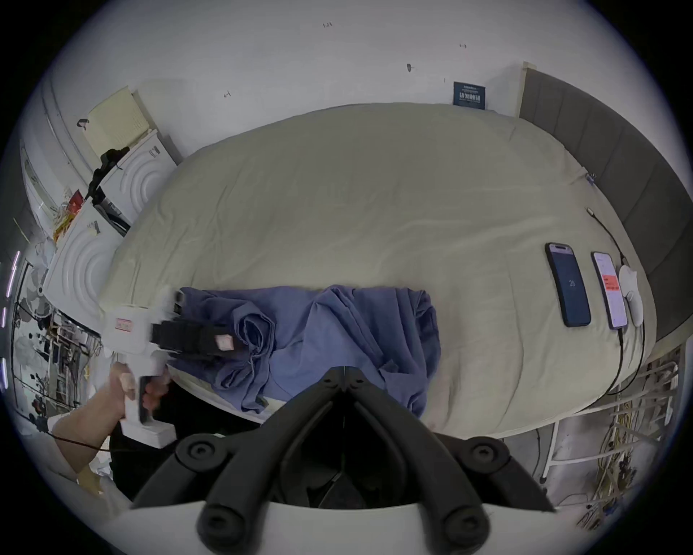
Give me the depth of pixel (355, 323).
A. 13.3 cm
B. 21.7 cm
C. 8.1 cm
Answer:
B
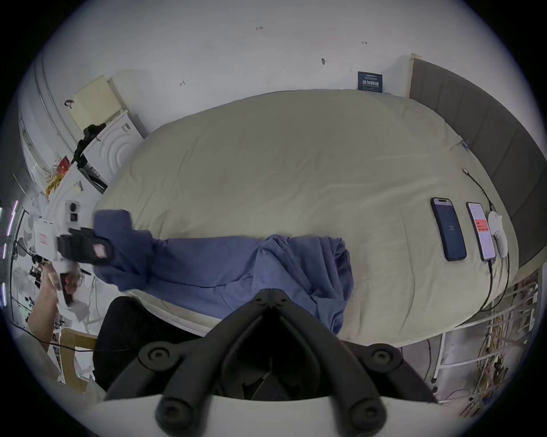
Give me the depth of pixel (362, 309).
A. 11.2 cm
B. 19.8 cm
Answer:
B
